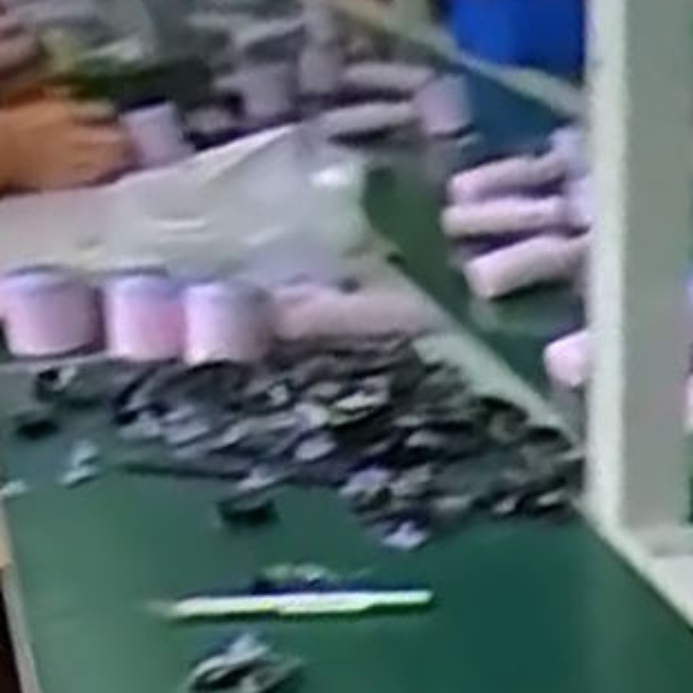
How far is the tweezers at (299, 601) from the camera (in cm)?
86.2
